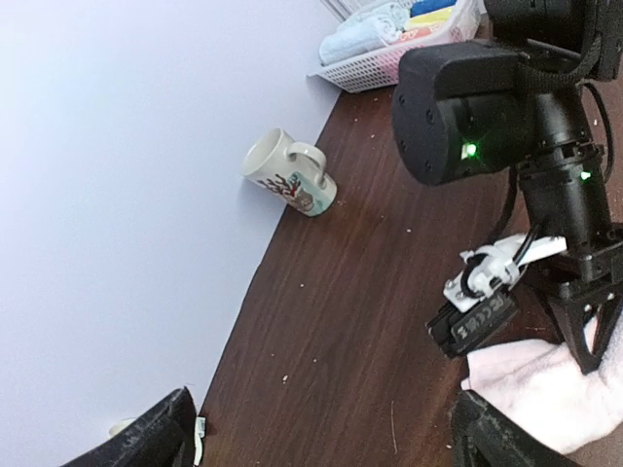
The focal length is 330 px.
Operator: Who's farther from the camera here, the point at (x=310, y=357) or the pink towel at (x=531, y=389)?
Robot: The point at (x=310, y=357)
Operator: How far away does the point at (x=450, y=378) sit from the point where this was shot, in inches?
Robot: 10.8 inches
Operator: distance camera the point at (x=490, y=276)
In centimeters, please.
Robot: 15.8 centimeters
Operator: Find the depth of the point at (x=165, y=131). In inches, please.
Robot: 18.1 inches
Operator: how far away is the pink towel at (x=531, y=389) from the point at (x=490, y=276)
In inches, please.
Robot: 4.4 inches
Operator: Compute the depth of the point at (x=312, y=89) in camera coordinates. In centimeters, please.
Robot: 65.4 centimeters
